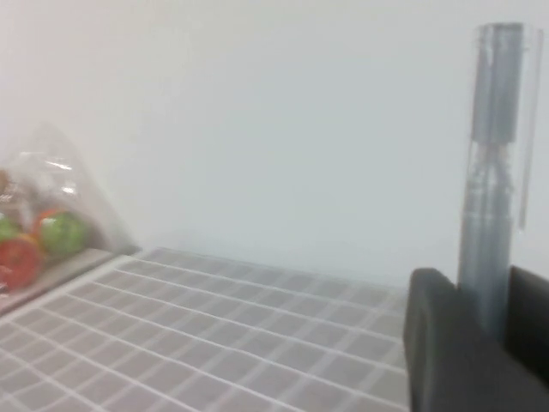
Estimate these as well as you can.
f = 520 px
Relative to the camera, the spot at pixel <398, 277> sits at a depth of 22.0 in.
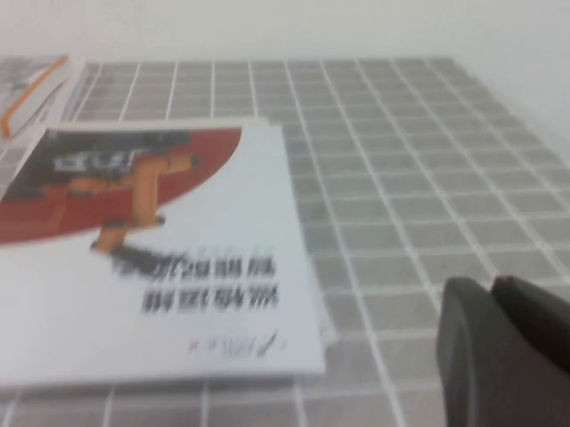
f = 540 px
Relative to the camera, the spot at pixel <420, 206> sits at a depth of 17.2 in.
